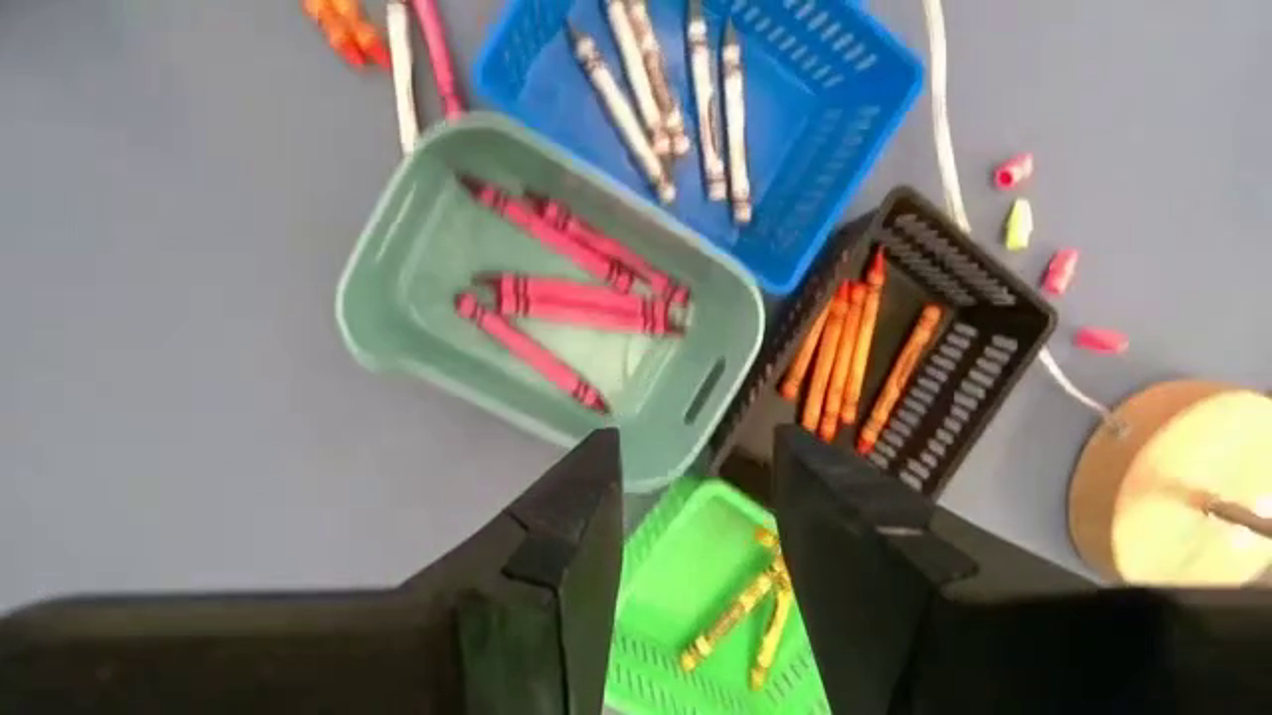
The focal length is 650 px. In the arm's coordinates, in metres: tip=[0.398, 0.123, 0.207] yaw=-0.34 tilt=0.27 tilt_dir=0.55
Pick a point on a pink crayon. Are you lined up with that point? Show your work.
Pink crayon: at (531, 354)
Where the gripper would land: (585, 332)
Error right in the image ≈ -0.025 m
Error up in the image ≈ -0.009 m
Image right, in the arm's axes = (cos(yaw), sin(yaw)) = (cos(-0.34), sin(-0.34)) = (0.943, -0.333)
Image up, in the arm's axes = (-sin(yaw), cos(yaw)) = (0.333, 0.943)
Move = error right × image right + error up × image up = -0.025 × (0.943, -0.333) + (-0.009) × (0.333, 0.943) = (-0.027, 0.000) m
New position = tip + move = (0.398, 0.123) + (-0.027, 0.000) = (0.371, 0.123) m
Distance to move = √((-0.027)² + 0.000²) = 0.027 m
Lined up (within 0.02 m)? 0.027 ≥ 0.02, so no
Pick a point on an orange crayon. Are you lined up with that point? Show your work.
Orange crayon: at (925, 328)
Where the gripper would land: (585, 332)
Error right in the image ≈ 0.181 m
Error up in the image ≈ -0.001 m
Image right, in the arm's axes = (cos(yaw), sin(yaw)) = (cos(-0.34), sin(-0.34)) = (0.943, -0.333)
Image up, in the arm's axes = (-sin(yaw), cos(yaw)) = (0.333, 0.943)
Move = error right × image right + error up × image up = 0.181 × (0.943, -0.333) + (-0.001) × (0.333, 0.943) = (0.170, -0.061) m
New position = tip + move = (0.398, 0.123) + (0.170, -0.061) = (0.568, 0.062) m
Distance to move = √(0.170² + (-0.061)²) = 0.181 m
Lined up (within 0.02 m)? 0.181 ≥ 0.02, so no
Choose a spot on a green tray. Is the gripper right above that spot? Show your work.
Green tray: at (434, 239)
Where the gripper would land: (585, 332)
Error right in the image ≈ -0.067 m
Error up in the image ≈ 0.043 m
Image right, in the arm's axes = (cos(yaw), sin(yaw)) = (cos(-0.34), sin(-0.34)) = (0.943, -0.333)
Image up, in the arm's axes = (-sin(yaw), cos(yaw)) = (0.333, 0.943)
Move = error right × image right + error up × image up = -0.067 × (0.943, -0.333) + 0.043 × (0.333, 0.943) = (-0.049, 0.063) m
New position = tip + move = (0.398, 0.123) + (-0.049, 0.063) = (0.349, 0.186) m
Distance to move = √((-0.049)² + 0.063²) = 0.080 m
Lined up (within 0.02 m)? 0.080 ≥ 0.02, so no
